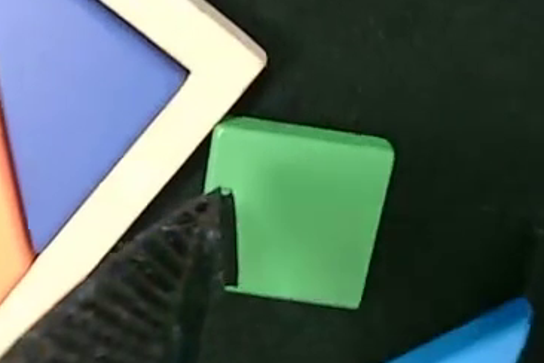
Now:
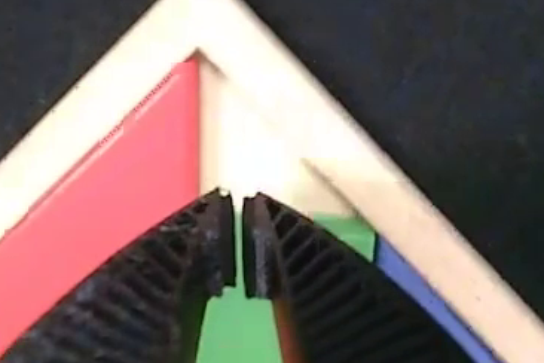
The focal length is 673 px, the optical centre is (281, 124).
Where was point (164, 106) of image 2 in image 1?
out of view
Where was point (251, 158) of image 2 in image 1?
out of view
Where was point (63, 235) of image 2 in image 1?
out of view
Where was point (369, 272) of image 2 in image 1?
on the gripper
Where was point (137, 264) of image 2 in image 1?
on the gripper
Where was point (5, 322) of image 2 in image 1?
out of view
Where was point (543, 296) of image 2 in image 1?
out of view
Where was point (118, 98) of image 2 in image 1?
out of view
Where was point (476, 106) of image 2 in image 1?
out of view
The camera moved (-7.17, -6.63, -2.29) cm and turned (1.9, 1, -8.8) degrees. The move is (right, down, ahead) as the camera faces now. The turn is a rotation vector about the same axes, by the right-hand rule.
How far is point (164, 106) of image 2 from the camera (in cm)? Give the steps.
In image 1: out of view, so can't triangulate
Estimated depth ≈ 13.2 cm
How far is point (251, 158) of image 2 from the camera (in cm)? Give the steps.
In image 1: out of view, so can't triangulate
Estimated depth ≈ 13.9 cm
